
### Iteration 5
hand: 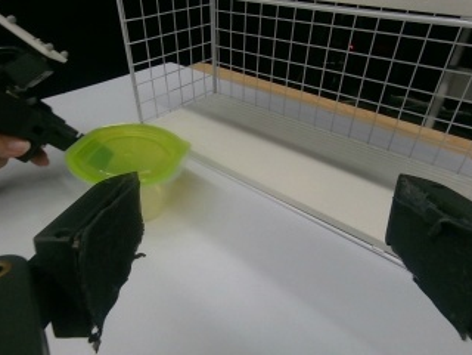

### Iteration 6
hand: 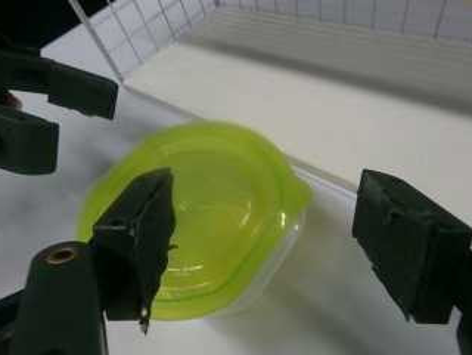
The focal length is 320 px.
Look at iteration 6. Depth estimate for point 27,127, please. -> About 9.6 cm.
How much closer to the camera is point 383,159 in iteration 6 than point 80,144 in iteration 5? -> 12.0 cm.
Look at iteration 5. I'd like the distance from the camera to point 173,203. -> About 33.8 cm.
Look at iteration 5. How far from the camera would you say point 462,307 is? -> About 7.0 cm.
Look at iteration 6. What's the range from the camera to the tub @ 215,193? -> About 15.5 cm.
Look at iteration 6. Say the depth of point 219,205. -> About 15.0 cm.
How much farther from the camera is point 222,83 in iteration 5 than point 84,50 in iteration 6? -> 18.2 cm.
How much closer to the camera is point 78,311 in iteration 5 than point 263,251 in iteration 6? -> 6.1 cm.
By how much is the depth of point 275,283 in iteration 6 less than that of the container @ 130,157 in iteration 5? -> 15.3 cm.
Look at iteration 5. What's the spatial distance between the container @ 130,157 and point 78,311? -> About 28.3 cm.
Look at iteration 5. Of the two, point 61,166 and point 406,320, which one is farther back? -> Point 61,166.
